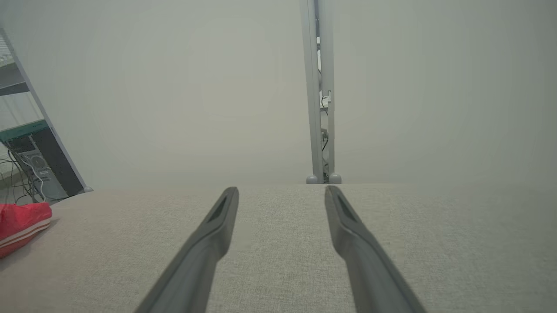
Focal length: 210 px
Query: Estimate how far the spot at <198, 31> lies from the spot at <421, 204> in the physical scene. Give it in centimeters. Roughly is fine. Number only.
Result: 65
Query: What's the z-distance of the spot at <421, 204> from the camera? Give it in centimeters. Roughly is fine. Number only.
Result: 31
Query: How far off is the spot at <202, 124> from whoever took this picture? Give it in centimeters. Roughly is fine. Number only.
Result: 68
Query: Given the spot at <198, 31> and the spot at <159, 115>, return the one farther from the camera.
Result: spot at <159, 115>
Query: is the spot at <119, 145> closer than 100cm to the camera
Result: yes
